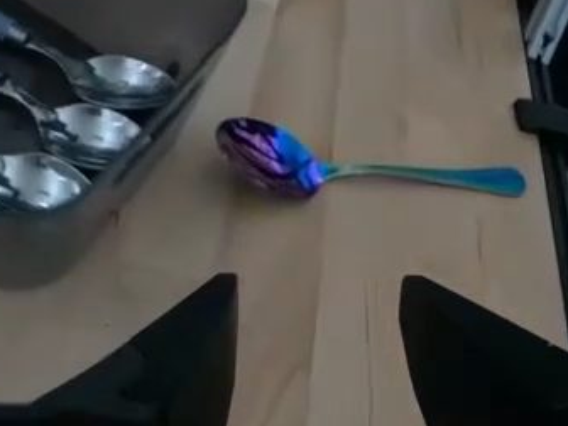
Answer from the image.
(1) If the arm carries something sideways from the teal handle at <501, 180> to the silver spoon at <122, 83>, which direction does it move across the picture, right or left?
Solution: left
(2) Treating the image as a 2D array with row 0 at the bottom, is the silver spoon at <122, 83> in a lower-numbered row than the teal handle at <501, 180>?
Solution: no
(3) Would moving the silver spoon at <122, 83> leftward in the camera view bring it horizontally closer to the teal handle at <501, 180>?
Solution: no
